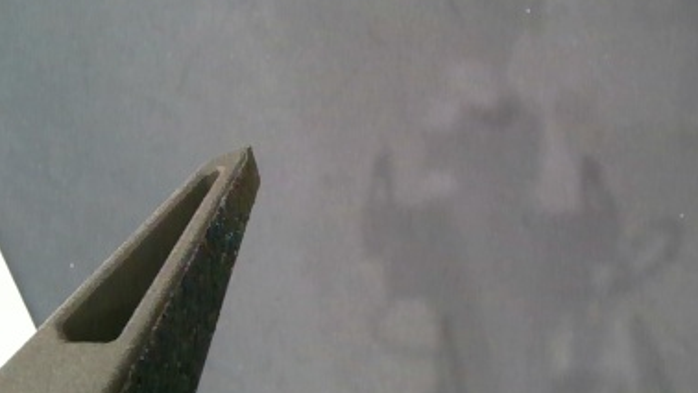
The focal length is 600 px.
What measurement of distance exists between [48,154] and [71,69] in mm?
48

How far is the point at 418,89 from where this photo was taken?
0.307 m

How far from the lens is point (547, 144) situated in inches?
11.74

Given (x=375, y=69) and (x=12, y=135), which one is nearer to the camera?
(x=375, y=69)

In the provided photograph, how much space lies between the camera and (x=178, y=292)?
91 millimetres

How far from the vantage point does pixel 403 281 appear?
325 mm

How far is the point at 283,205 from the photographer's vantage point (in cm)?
33.1

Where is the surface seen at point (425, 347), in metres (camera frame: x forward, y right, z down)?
(0.328, 0.043, 0.083)

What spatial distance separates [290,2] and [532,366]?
232 mm

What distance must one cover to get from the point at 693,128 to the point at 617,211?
0.057m

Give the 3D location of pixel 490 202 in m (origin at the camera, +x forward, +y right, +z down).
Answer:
(0.309, 0.075, 0.003)

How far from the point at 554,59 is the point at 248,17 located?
0.159 metres

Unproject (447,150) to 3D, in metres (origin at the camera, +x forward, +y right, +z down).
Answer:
(0.309, 0.052, -0.024)

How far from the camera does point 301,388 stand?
34.6 centimetres

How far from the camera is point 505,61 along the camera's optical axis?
29.6 cm

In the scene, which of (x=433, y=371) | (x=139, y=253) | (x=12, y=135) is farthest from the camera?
(x=12, y=135)

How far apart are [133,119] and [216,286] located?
0.834 ft

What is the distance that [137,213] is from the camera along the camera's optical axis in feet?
1.139

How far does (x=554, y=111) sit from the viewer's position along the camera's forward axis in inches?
11.61

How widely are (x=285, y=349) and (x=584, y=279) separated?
0.169 meters

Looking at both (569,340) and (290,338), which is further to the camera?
(290,338)

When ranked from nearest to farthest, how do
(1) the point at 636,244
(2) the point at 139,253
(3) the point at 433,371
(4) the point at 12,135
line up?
(2) the point at 139,253 < (1) the point at 636,244 < (3) the point at 433,371 < (4) the point at 12,135
